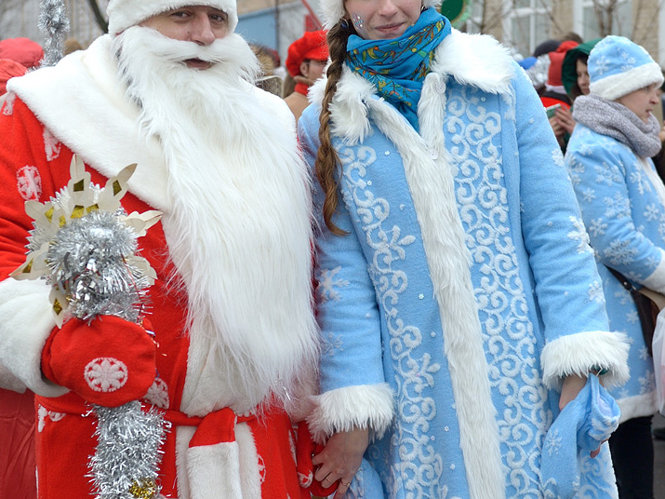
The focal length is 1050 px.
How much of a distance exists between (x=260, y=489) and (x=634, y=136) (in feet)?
7.76

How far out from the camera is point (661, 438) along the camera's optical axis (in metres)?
6.50

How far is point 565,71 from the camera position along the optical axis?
558 centimetres

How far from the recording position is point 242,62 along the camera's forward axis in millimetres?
2652

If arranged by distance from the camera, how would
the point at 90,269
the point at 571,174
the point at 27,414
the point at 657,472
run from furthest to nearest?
the point at 657,472
the point at 571,174
the point at 27,414
the point at 90,269

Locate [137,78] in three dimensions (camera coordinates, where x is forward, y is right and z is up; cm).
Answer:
(253, -46, 41)

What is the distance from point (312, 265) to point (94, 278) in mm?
788

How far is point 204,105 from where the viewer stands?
8.28 ft

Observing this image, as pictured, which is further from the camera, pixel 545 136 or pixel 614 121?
pixel 614 121

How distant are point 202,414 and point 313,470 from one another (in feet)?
1.40

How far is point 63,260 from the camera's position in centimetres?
210

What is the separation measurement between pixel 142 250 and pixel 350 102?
70 cm

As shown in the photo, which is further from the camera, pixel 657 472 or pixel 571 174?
pixel 657 472

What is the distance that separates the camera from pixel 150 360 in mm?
2186

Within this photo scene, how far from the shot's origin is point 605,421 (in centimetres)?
251

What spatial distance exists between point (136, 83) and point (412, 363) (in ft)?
3.17

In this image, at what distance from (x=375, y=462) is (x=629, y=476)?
2034mm

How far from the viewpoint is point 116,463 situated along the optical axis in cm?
223

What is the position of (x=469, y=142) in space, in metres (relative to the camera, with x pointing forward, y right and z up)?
(2.71, 0.35, 0.28)

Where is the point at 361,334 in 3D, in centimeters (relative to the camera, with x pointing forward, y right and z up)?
(266, 7, -21)

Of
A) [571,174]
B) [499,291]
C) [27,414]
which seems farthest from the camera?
[571,174]

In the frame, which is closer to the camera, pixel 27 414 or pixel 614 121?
pixel 27 414

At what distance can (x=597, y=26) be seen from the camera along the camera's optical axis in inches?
649
